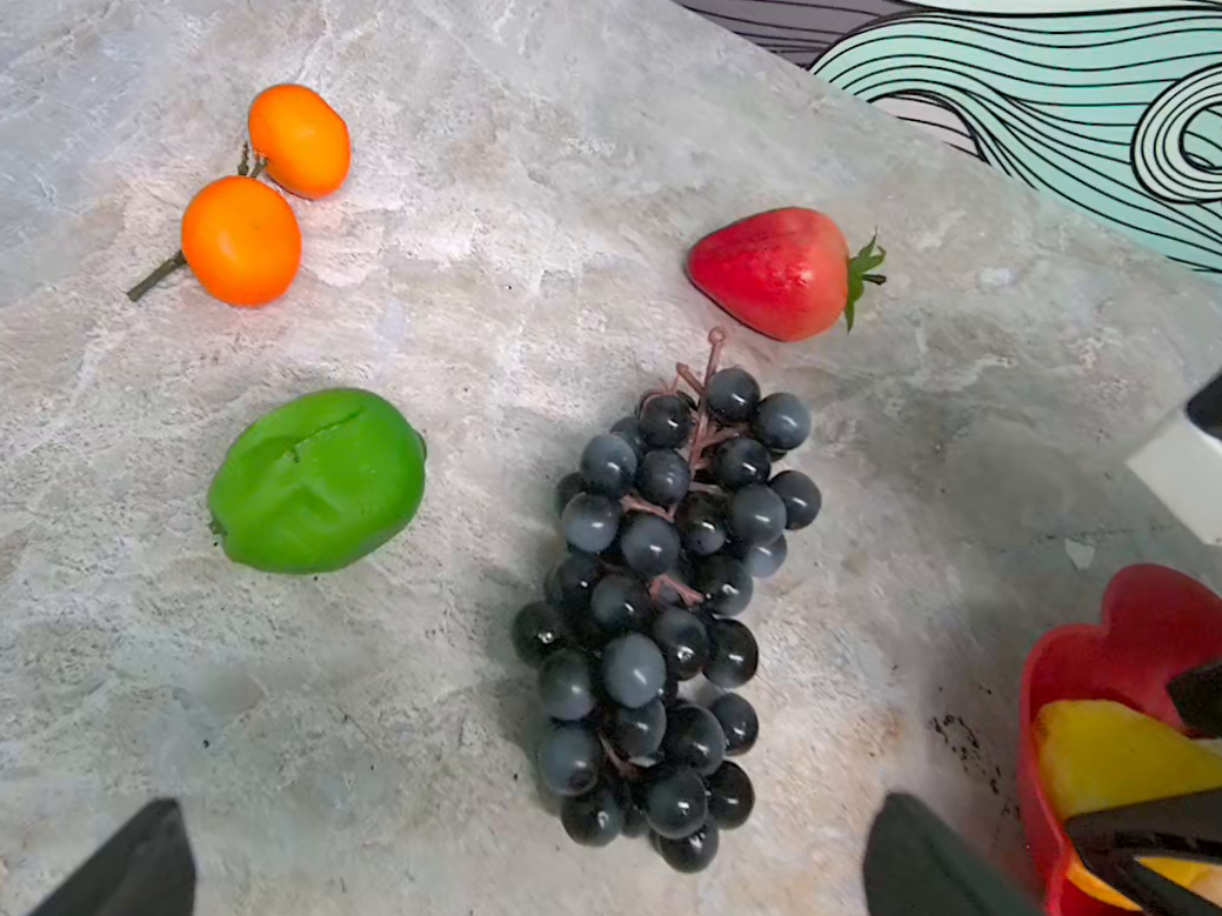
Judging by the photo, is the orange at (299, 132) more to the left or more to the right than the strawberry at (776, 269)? left
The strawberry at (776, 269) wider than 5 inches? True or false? False
